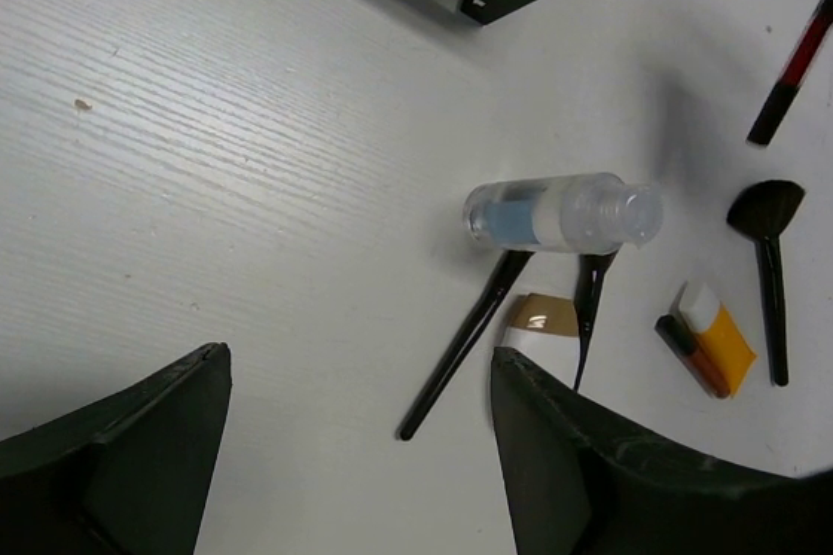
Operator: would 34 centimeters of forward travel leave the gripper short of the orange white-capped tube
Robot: No.
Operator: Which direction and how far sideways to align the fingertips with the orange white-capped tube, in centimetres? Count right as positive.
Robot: +27
